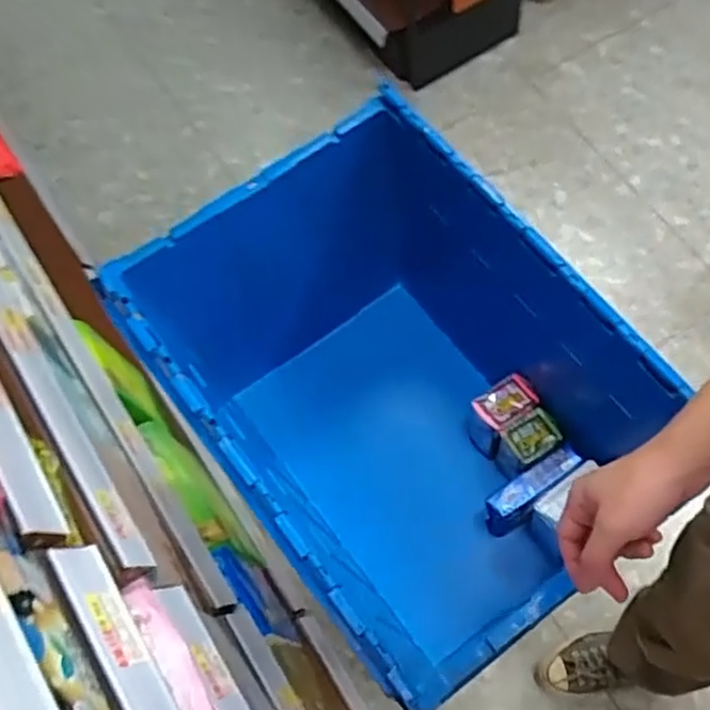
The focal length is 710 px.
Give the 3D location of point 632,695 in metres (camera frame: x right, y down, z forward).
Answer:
(0.566, 0.693, 1.333)

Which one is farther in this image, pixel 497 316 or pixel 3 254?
pixel 3 254

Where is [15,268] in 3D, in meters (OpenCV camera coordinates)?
(-0.533, -0.128, 1.226)

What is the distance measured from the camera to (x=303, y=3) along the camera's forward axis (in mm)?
2304

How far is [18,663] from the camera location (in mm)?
383

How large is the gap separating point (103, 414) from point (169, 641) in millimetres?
521

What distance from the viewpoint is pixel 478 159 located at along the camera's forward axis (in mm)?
2097

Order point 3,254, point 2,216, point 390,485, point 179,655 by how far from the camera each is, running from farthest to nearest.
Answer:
point 2,216
point 3,254
point 390,485
point 179,655

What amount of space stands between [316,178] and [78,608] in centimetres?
61.3

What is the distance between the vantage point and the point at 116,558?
716 millimetres

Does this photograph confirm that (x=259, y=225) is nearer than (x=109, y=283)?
No

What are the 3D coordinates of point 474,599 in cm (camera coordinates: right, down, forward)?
(17.3, 35.4, 98.7)

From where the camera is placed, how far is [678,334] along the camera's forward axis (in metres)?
1.73

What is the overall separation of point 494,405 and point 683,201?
122.0 centimetres

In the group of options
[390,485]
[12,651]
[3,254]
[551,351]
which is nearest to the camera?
[12,651]

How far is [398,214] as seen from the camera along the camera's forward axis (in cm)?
109.4

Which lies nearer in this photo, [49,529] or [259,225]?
[49,529]

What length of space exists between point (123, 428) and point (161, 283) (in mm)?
336

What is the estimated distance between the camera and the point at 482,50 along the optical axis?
2.14 meters

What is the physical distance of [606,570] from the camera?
503 millimetres

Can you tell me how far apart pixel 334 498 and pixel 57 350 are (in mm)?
484

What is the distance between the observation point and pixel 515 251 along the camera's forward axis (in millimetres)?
842

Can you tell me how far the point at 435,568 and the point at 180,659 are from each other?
0.45 metres
